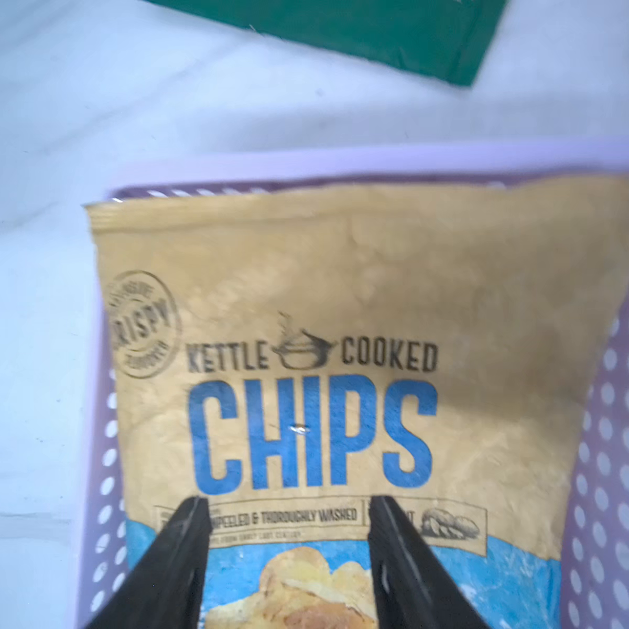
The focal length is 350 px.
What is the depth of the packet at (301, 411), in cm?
15.2
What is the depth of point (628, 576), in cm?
13.8
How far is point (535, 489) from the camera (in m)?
0.156
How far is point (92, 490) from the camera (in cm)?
18.6
